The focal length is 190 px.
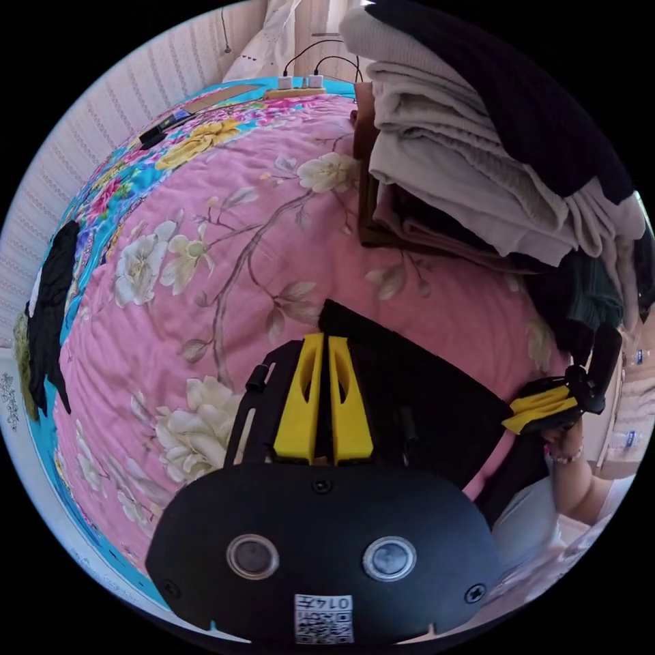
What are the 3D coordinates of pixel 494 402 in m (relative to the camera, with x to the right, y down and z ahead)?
(0.205, 0.085, 0.178)

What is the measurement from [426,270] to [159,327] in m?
0.338

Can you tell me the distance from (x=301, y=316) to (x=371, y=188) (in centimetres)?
17.9

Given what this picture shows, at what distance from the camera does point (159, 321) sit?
182mm

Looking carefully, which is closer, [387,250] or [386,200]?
[386,200]

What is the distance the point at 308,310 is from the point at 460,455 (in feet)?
0.809

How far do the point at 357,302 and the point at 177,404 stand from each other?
24.2 cm

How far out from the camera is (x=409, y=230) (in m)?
0.197

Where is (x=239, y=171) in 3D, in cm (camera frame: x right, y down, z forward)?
(-14.7, -26.3, 22.2)

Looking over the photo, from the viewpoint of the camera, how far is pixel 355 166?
8.64 inches

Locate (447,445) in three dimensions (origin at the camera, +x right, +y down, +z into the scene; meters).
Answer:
(0.132, 0.125, 0.171)

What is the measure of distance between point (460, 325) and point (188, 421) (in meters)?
0.345

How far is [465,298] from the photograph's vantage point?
0.209m

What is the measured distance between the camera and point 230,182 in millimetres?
217

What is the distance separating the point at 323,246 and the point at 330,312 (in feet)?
0.268

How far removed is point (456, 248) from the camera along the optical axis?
0.674 feet

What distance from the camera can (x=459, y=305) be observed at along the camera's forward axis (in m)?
0.207

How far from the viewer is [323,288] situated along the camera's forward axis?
20.2 centimetres

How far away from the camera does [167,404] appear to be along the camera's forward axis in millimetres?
174
